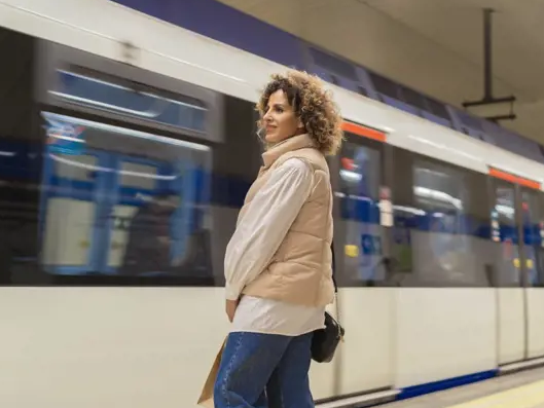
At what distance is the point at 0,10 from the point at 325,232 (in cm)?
152

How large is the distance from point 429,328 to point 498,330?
142 centimetres

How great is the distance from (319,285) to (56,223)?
3.85 ft

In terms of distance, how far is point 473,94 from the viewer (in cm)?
1420

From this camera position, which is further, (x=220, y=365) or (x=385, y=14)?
(x=385, y=14)

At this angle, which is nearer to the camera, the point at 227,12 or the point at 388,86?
the point at 227,12

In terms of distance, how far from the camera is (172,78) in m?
3.57

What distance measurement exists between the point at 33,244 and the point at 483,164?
494cm

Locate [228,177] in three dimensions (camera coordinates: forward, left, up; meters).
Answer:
(3.88, 0.23, 0.14)

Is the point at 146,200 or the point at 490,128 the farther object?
the point at 490,128

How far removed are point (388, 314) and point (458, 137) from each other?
6.62 feet

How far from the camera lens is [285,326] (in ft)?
7.87

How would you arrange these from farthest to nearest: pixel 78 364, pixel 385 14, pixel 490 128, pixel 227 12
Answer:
pixel 385 14, pixel 490 128, pixel 227 12, pixel 78 364

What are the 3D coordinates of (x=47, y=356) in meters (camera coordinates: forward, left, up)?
(2.88, 0.87, -0.59)

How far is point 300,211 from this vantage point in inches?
96.7

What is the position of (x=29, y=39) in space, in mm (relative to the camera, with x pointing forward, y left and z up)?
(2947, 967, 656)

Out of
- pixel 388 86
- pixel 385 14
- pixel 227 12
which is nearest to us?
pixel 227 12

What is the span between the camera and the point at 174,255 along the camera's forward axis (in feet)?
11.5

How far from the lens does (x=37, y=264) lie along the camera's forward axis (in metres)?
2.90

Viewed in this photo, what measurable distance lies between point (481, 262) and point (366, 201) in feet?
6.86

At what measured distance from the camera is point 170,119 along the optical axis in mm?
3541

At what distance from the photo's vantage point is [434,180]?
6.03 meters

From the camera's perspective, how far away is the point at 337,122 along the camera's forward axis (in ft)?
8.74
